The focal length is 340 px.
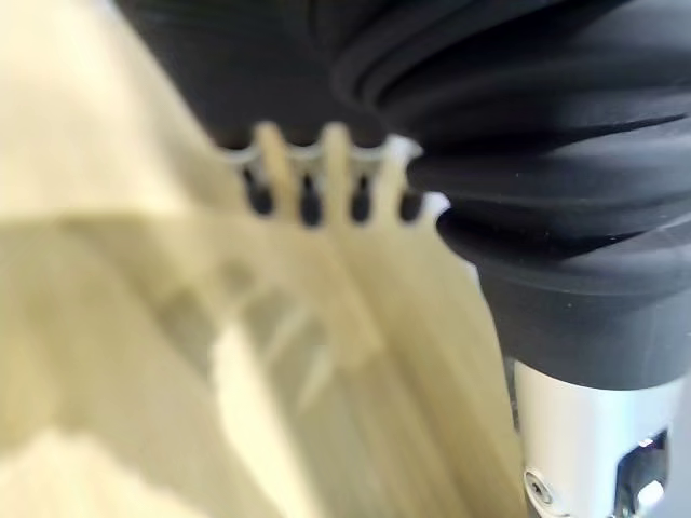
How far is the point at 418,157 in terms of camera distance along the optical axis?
0.074 metres

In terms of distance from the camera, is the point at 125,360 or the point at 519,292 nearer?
the point at 519,292

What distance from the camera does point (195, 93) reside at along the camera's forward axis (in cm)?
8.6

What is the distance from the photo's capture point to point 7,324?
169 mm

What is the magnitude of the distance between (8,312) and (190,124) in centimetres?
15.0

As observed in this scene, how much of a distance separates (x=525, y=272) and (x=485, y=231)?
1.2cm

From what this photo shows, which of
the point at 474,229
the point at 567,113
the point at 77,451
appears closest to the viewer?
the point at 567,113

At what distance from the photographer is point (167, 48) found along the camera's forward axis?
73 millimetres

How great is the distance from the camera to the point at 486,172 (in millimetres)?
59

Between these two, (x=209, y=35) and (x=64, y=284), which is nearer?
(x=209, y=35)

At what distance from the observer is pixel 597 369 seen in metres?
0.075

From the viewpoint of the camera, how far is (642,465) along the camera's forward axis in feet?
0.321

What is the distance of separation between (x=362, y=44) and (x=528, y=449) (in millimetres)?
113

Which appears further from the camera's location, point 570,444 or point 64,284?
point 64,284

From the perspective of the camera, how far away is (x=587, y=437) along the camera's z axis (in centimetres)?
8.7

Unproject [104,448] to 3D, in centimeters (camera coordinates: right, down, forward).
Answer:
(-11.9, 8.2, 16.2)

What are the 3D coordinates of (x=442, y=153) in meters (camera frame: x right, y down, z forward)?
(0.018, -0.025, 0.068)

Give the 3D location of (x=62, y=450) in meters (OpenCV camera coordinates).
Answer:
(-0.137, 0.081, 0.158)

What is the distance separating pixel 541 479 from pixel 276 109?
132 millimetres

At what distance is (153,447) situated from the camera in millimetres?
168

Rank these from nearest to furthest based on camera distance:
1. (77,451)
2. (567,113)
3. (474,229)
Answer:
(567,113)
(474,229)
(77,451)

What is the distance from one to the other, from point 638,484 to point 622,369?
0.058 meters

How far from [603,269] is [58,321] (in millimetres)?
229
